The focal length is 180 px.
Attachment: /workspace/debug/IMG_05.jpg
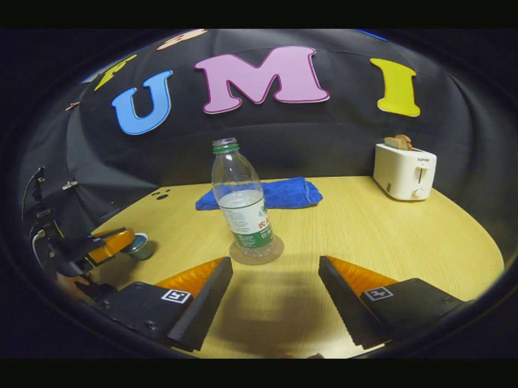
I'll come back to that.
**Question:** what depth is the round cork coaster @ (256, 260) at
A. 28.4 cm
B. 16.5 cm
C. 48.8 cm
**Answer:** A

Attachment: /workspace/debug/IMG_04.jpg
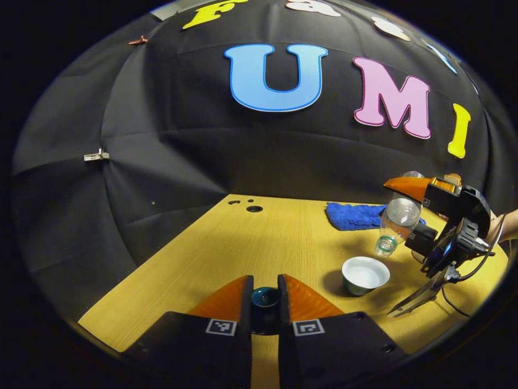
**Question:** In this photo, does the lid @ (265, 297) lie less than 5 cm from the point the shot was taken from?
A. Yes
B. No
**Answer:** B

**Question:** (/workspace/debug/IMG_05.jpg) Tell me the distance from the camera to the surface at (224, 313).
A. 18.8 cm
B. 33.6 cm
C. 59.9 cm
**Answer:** A

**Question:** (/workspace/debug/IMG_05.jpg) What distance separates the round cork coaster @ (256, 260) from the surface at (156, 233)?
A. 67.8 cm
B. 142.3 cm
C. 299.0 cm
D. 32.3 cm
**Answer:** D

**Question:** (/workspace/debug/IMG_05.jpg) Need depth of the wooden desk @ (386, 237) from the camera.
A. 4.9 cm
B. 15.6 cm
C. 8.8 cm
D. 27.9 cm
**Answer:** D

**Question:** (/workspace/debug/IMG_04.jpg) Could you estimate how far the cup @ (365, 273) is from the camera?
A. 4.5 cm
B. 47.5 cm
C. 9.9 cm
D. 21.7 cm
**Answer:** D

